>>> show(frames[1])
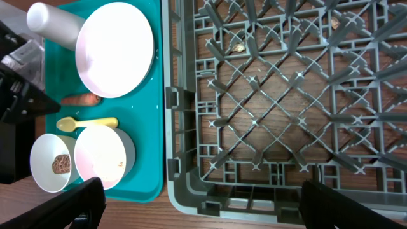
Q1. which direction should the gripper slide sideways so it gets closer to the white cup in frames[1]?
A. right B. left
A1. B.

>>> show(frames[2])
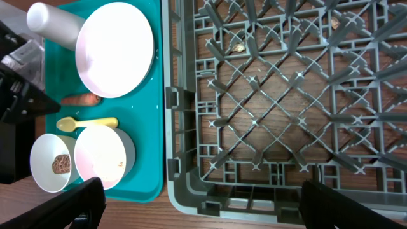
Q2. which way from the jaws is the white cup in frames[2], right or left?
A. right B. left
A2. B.

